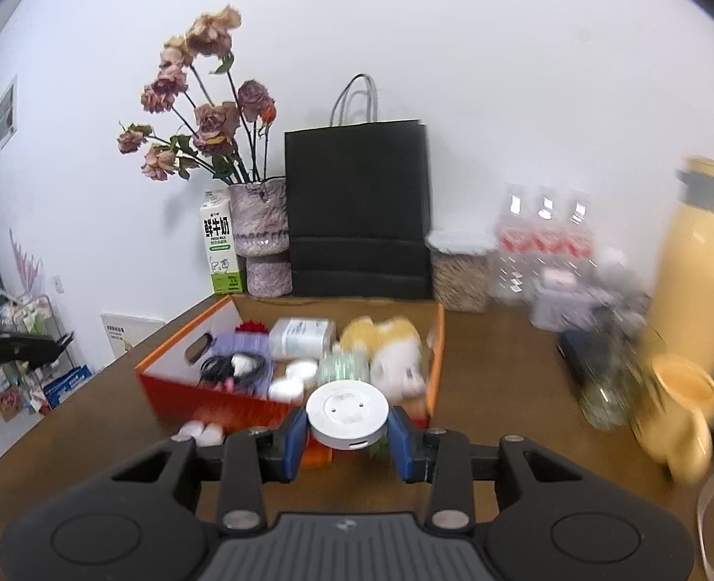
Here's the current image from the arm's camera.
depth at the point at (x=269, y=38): 61.8 cm
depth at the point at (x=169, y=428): 35.6 cm
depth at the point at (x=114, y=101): 80.3 cm
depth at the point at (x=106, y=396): 41.6 cm
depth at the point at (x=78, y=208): 101.8 cm
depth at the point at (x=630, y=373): 30.9 cm
